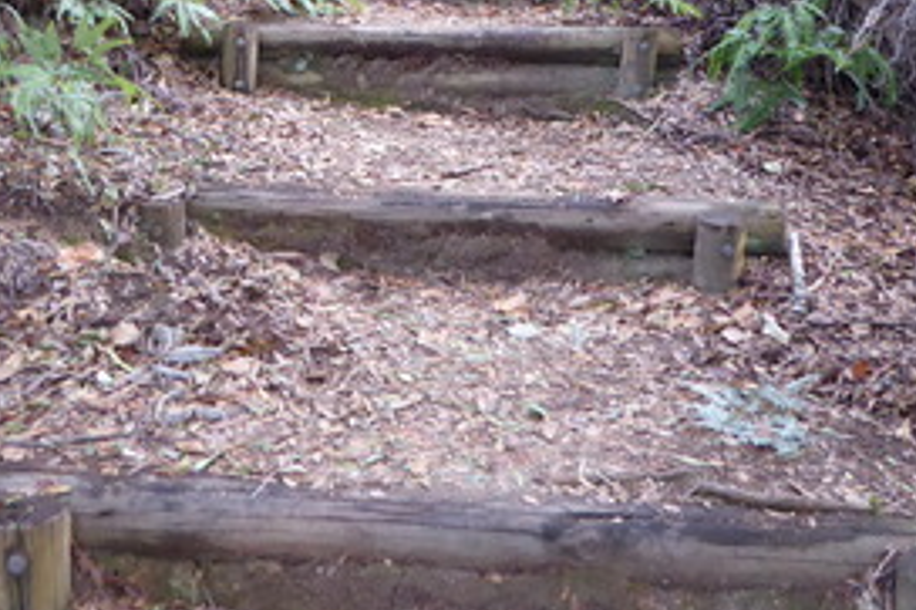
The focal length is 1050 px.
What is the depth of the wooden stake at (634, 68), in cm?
416.8
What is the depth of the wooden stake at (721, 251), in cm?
296.1
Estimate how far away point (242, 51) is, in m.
4.254
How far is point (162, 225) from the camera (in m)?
2.961
